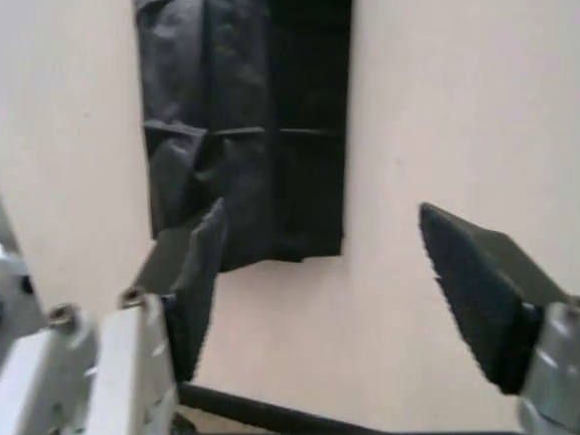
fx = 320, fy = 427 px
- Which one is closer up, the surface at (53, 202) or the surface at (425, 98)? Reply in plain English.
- It looks like the surface at (425, 98) is nearer.
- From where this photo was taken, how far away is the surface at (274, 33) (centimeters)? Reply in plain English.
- 36.8cm, roughly.
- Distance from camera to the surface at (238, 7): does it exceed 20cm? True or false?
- True.
